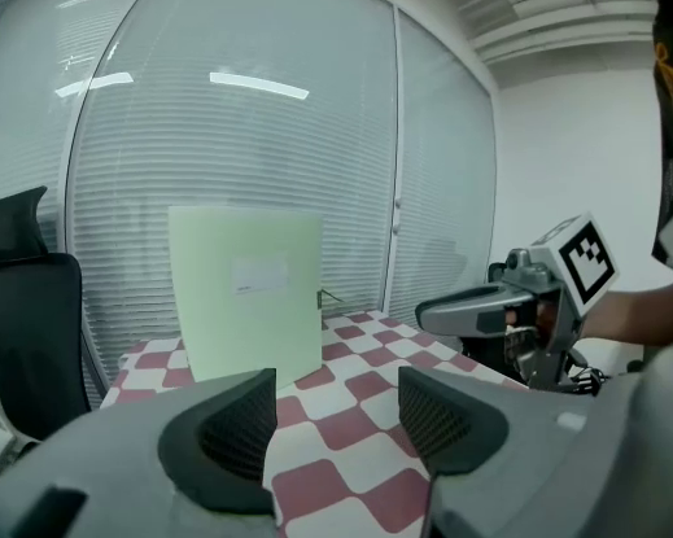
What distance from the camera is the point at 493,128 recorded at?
115.7 centimetres

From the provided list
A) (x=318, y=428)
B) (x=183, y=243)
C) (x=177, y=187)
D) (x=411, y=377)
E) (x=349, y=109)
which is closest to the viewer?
(x=411, y=377)

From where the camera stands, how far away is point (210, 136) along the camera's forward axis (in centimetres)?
43.0

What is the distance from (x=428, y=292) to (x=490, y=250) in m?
0.854

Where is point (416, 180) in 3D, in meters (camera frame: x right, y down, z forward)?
(0.363, -0.403, 0.811)

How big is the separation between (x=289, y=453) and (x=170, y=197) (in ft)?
2.040

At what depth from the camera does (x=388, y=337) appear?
0.553 m

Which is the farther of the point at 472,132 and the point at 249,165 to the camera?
the point at 472,132

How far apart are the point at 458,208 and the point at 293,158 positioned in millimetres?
953

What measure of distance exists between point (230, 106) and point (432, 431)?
0.733 m

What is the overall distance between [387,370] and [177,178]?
720 mm

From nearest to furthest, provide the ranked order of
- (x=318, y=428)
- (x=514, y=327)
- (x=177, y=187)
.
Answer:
1. (x=514, y=327)
2. (x=318, y=428)
3. (x=177, y=187)

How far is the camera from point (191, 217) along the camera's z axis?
20.8 cm

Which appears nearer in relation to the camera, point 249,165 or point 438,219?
point 249,165

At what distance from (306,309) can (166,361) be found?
14.80 inches

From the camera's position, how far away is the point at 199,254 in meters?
0.221

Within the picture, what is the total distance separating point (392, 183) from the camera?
2.471 ft

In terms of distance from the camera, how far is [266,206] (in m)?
0.551

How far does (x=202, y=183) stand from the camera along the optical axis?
45.1 cm

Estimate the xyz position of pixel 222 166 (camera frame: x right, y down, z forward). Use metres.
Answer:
(-0.316, -0.286, 0.466)

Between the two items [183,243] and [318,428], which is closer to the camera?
[183,243]

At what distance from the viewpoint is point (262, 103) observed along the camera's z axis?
47.0 cm

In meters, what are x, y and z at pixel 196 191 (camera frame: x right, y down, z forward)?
(-0.378, -0.213, 0.447)
